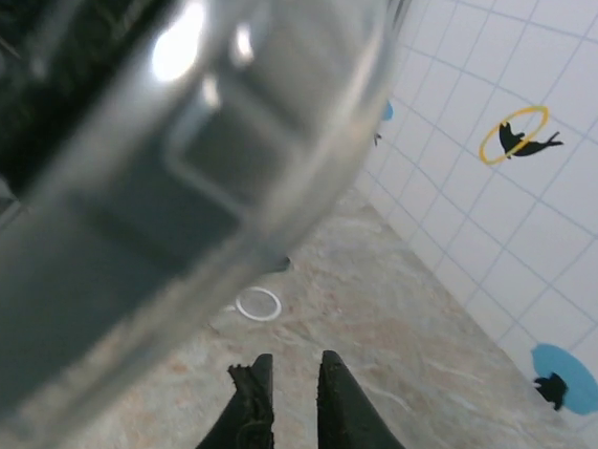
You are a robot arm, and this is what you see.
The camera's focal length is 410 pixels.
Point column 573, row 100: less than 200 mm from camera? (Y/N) N.
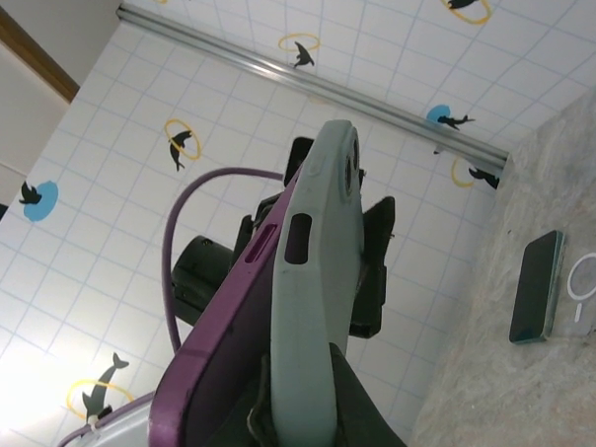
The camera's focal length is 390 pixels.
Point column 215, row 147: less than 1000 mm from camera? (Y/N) Y.
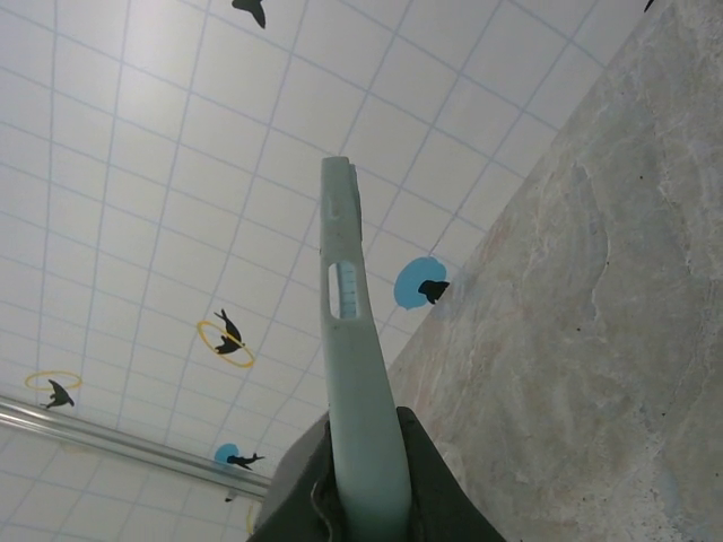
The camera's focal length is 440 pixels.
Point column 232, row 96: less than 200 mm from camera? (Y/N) N.
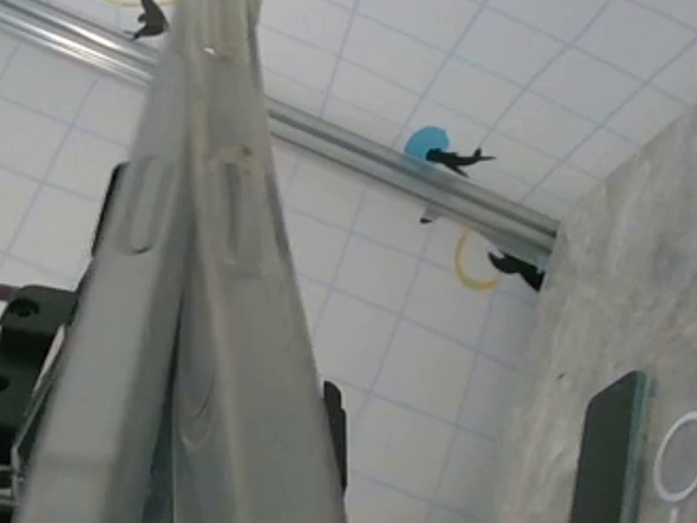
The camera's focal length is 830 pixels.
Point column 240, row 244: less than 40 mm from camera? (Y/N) N.
